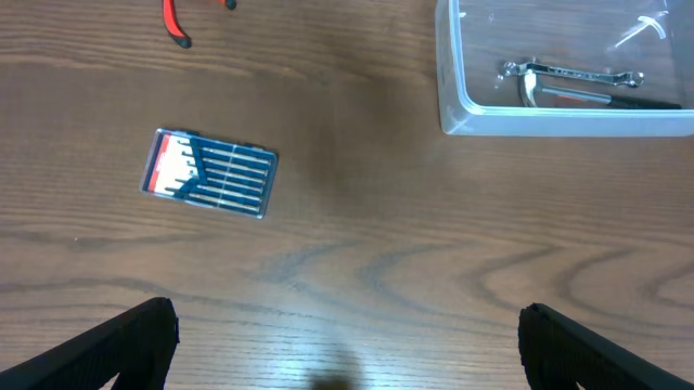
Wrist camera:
(1) Distance from the jaw tips to the hammer at (531, 86) along the approach axis? I need it in inches. Round it.
Solution: Approx. 13 inches.
(2) Tell me whether the jaws would still fall short of the pliers at (179, 36) once pushed 30 inches along their axis. Yes or no?
Solution: No.
(3) With respect to the gripper, is the pliers at (179, 36) located on the left or on the right?
Solution: Left.
(4) Left of the end effector or right of it, where's the hammer at (531, 86)?
Solution: Right.
